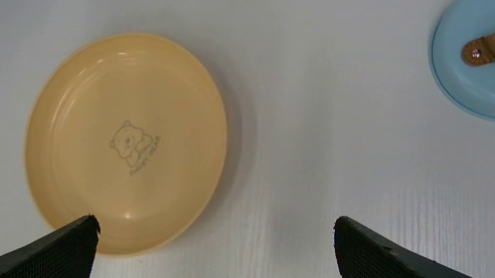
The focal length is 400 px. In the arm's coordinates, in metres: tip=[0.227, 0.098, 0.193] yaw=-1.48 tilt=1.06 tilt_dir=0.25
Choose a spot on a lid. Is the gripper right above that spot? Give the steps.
Lid: at (494, 53)
Spot straight below the gripper: (277, 226)
Gap right in the image: about 0.154 m
Gap up in the image: about 0.114 m
Image right, in the arm's axes = (cos(yaw), sin(yaw)) = (cos(-1.48), sin(-1.48)) = (0.091, -0.996)
Image up, in the arm's axes = (-sin(yaw), cos(yaw)) = (0.996, 0.091)
Move = gap right * image right + gap up * image up = 0.154 * (0.091, -0.996) + 0.114 * (0.996, 0.091) = (0.128, -0.143) m
New position = tip + move = (0.227, 0.098) + (0.128, -0.143) = (0.355, -0.045) m
Distance to move = sqrt(0.128^2 + (-0.143)^2) = 0.192 m
Lined up (within 0.02 m)? 0.192 >= 0.02, so no
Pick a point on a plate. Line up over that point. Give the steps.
Plate: at (132, 144)
Spot straight below the gripper: (277, 226)
Gap right in the image: about -0.131 m
Gap up in the image: about 0.075 m
Image right, in the arm's axes = (cos(yaw), sin(yaw)) = (cos(-1.48), sin(-1.48)) = (0.091, -0.996)
Image up, in the arm's axes = (-sin(yaw), cos(yaw)) = (0.996, 0.091)
Move = gap right * image right + gap up * image up = -0.131 * (0.091, -0.996) + 0.075 * (0.996, 0.091) = (0.063, 0.137) m
New position = tip + move = (0.227, 0.098) + (0.063, 0.137) = (0.290, 0.235) m
Distance to move = sqrt(0.063^2 + 0.137^2) = 0.151 m
Lined up already (within 0.02 m)? 0.151 >= 0.02, so no
